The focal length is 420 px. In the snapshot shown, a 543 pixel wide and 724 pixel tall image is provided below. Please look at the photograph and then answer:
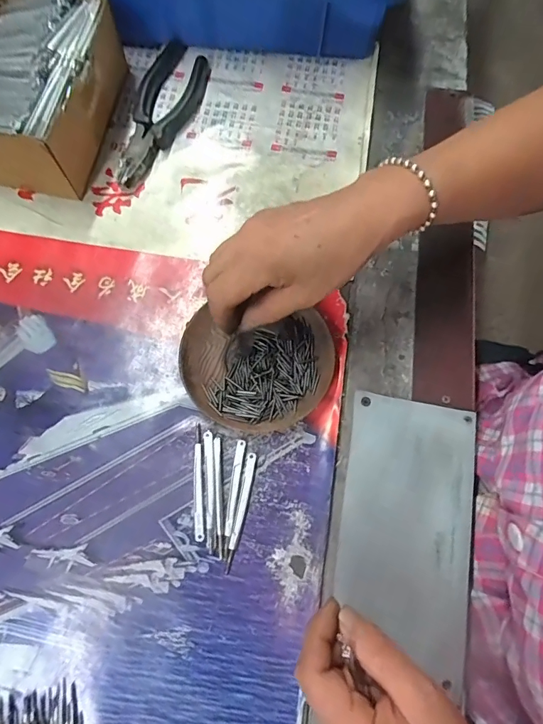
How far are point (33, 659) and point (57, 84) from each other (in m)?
0.419

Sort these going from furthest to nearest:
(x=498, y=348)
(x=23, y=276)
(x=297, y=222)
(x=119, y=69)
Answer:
(x=498, y=348) → (x=119, y=69) → (x=23, y=276) → (x=297, y=222)

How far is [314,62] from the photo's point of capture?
1.408 ft

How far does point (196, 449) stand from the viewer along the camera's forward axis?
1.073ft

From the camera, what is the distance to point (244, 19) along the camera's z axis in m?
0.397

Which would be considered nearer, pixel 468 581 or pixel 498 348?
pixel 468 581

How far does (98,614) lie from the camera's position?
0.978ft

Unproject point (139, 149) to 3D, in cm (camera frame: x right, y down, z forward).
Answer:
(-12.0, -19.3, 38.7)

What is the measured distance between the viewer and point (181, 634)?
295 millimetres

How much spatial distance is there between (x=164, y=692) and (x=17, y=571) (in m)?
0.132

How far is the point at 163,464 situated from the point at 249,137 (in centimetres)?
31.1

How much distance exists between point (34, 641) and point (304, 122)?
482mm

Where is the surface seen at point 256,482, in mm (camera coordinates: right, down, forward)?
(-12, 92, 324)

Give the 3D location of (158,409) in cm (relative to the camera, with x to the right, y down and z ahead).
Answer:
(-9.0, 3.7, 33.7)

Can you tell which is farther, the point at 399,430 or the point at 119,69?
the point at 119,69

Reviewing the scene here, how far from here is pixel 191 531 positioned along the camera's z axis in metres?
0.314

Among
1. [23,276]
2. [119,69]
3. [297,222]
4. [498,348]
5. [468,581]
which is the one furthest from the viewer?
[498,348]

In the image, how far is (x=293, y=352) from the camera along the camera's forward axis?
0.341m

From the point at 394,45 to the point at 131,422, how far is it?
461 millimetres

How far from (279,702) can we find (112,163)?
0.453m

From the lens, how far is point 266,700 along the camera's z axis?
0.933 feet

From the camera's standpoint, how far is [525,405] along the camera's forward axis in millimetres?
276
